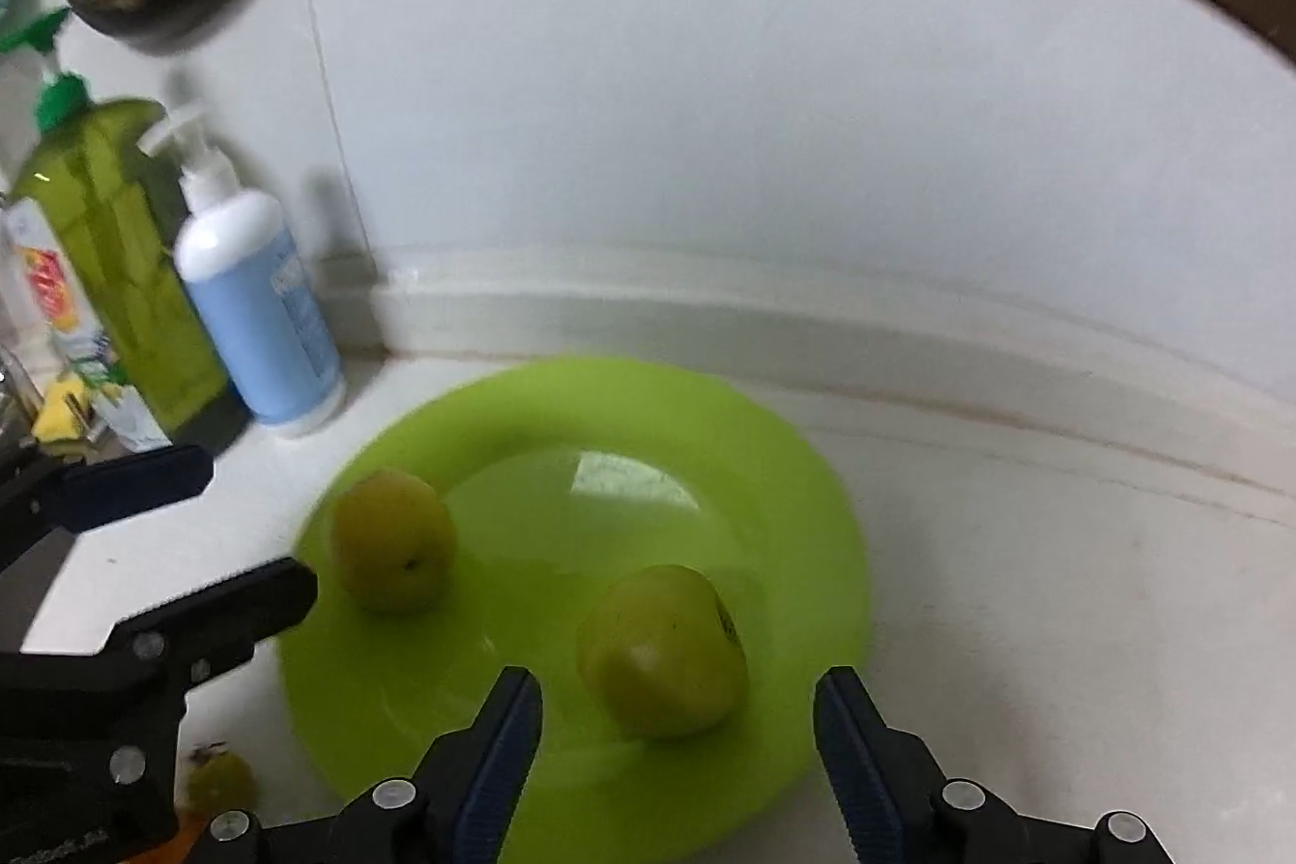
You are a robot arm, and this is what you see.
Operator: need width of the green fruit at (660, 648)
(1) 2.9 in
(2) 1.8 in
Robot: 2
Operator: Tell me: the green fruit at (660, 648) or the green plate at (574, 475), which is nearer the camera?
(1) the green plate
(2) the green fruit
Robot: 2
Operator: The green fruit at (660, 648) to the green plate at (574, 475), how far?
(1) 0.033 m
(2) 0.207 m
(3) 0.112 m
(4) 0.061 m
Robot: 3
